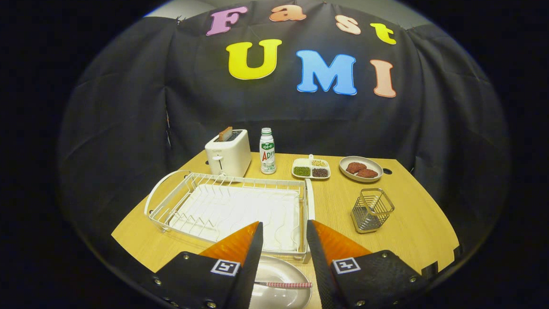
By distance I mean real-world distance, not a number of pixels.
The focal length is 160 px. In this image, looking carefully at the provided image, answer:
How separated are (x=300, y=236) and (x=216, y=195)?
309mm

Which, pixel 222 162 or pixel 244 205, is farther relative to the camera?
pixel 222 162

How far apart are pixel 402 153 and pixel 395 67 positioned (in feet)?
2.320

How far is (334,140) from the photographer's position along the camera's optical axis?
85.4 centimetres

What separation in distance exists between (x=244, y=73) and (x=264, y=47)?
0.724 ft

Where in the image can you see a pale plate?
(282, 296)

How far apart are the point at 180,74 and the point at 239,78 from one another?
1.381 feet

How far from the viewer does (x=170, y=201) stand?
43.4cm

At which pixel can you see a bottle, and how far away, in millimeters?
(267, 152), 565 millimeters

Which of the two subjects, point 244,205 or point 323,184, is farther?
point 323,184

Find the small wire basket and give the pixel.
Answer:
(371,211)

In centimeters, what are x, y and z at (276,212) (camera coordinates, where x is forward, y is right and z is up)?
(40.0, 0.3, -18.1)

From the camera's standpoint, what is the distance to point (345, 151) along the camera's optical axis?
0.872 metres

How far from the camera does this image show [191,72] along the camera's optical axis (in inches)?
28.40

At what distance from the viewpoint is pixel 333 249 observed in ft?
0.262

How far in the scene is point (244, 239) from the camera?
3.99 inches

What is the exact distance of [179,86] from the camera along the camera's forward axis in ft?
2.474

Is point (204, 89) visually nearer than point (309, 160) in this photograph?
No

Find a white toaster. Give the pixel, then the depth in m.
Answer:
(228,152), 0.501 m

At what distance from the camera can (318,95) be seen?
0.770 meters

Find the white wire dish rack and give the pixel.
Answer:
(229, 206)

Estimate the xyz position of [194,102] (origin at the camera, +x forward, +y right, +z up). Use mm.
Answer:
(797, -481, 363)
